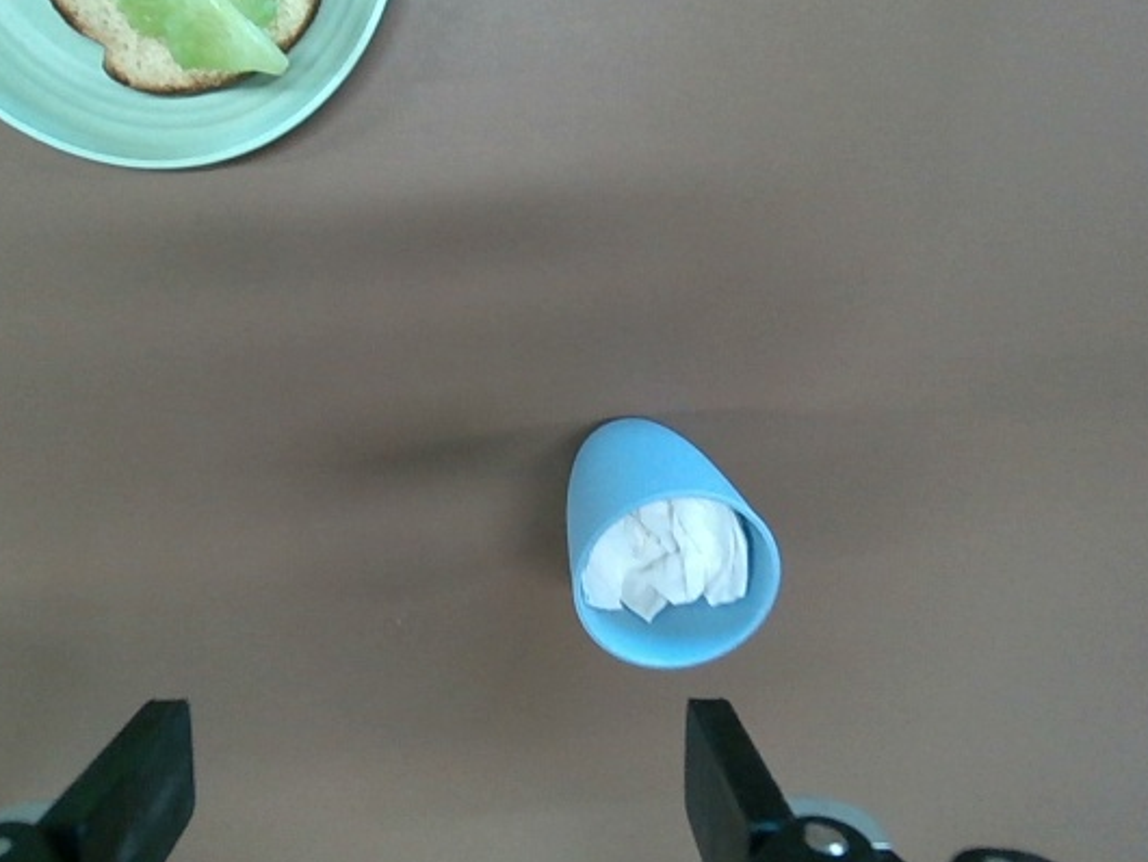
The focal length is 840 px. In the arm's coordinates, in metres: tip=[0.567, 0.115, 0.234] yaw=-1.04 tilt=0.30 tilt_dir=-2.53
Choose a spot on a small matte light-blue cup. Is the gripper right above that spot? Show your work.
Small matte light-blue cup: pixel (633, 462)
Going straight down, the gripper lands at: (455, 341)
Error right in the image ≈ 0.072 m
Error up in the image ≈ -0.033 m
Image right, in the arm's axes = (cos(yaw), sin(yaw)) = (cos(-1.04), sin(-1.04)) = (0.506, -0.862)
Image up, in the arm's axes = (-sin(yaw), cos(yaw)) = (0.862, 0.506)
Move = error right × image right + error up × image up = 0.072 × (0.506, -0.862) + (-0.033) × (0.862, 0.506) = (0.008, -0.079) m
Target = tip + move = (0.567, 0.115) + (0.008, -0.079) = (0.575, 0.036) m
Length of the move = √(0.008² + (-0.079)²) = 0.079 m
Lined up (within 0.02 m)? 0.079 ≥ 0.02, so no
